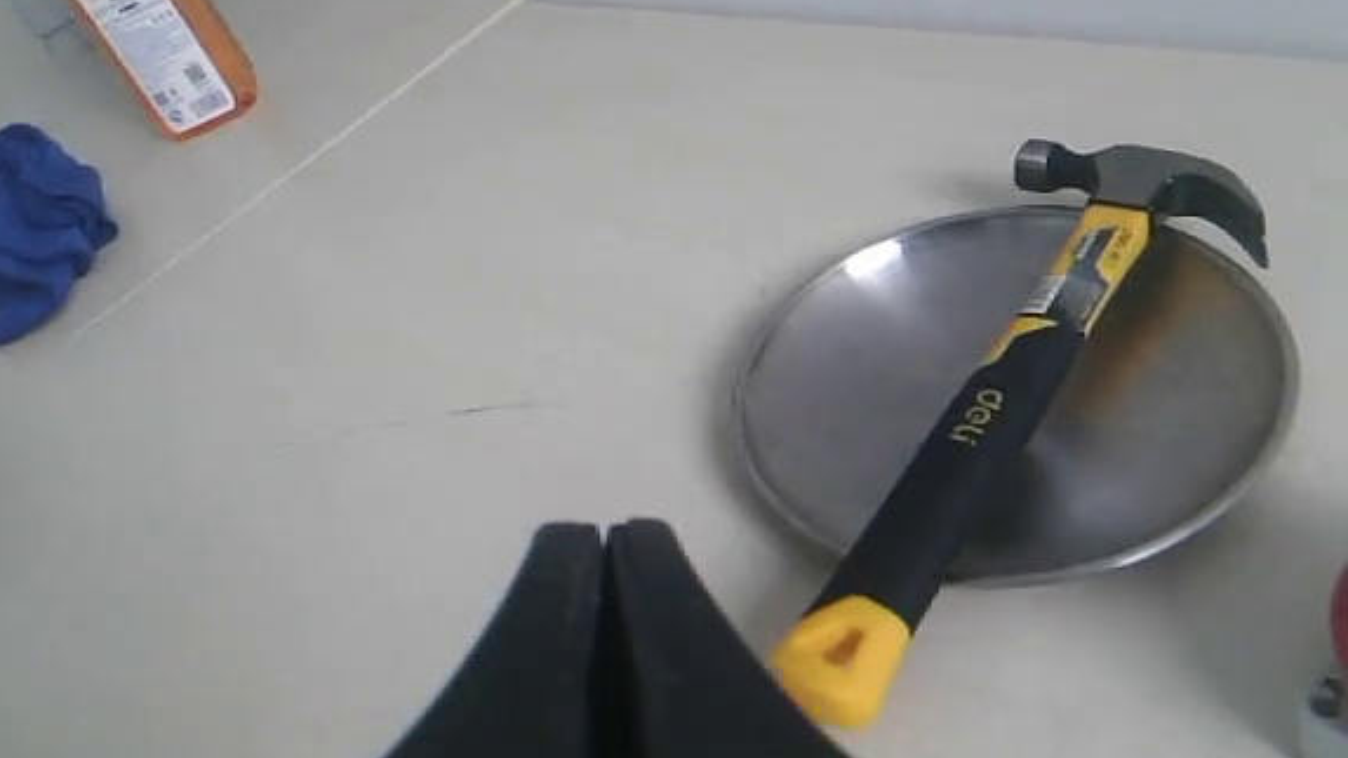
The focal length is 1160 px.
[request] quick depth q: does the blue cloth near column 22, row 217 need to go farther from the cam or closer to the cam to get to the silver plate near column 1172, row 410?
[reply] closer
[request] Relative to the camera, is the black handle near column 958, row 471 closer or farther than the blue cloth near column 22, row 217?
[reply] closer
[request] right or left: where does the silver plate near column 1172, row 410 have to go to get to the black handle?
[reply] left
